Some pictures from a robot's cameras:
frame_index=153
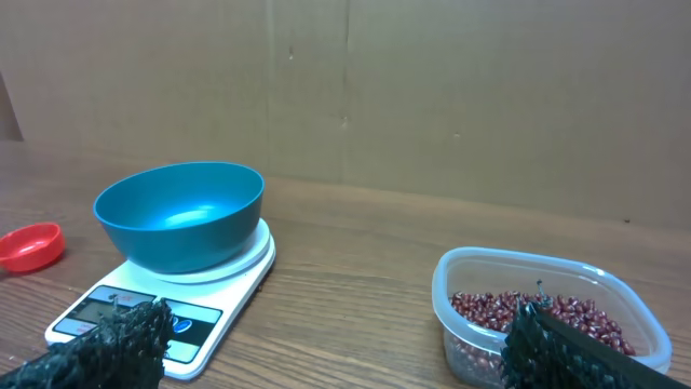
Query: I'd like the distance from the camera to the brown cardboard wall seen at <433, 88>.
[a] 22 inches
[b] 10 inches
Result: a
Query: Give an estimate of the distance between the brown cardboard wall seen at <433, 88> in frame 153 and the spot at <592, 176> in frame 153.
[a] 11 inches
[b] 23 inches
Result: a
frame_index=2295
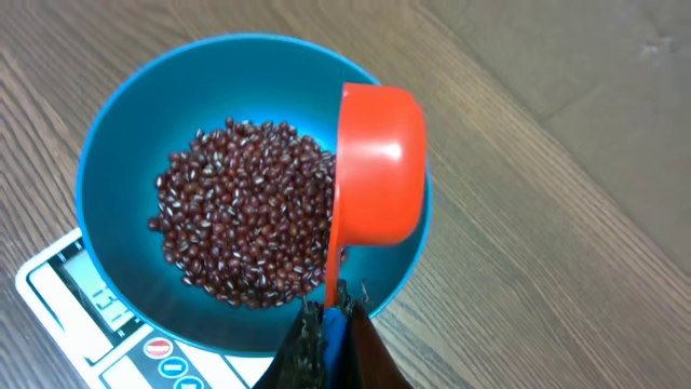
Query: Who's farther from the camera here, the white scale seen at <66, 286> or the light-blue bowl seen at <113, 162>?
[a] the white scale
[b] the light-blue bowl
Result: a
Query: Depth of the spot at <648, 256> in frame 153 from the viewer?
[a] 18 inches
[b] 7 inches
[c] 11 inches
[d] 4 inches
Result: a
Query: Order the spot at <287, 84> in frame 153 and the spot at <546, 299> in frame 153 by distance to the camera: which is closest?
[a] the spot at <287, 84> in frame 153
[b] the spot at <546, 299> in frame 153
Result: b
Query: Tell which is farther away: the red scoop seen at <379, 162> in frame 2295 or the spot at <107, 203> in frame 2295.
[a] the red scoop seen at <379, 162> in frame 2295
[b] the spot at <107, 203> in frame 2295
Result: b
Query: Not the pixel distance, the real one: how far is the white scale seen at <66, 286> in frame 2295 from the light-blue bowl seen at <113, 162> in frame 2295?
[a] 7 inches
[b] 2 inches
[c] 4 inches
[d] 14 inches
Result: c
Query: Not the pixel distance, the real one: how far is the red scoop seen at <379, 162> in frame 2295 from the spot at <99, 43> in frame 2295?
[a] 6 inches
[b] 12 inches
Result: b
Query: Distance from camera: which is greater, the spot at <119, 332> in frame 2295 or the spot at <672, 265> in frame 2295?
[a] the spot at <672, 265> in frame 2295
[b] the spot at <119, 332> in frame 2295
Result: a
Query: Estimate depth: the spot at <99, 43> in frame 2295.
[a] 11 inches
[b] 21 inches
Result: a
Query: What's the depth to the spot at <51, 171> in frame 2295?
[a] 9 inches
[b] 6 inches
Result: a
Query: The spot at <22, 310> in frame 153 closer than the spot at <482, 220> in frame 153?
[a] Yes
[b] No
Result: a
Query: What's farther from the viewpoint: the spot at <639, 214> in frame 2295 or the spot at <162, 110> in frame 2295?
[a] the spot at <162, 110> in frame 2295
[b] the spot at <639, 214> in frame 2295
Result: b
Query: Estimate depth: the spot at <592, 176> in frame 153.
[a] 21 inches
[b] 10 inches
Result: a
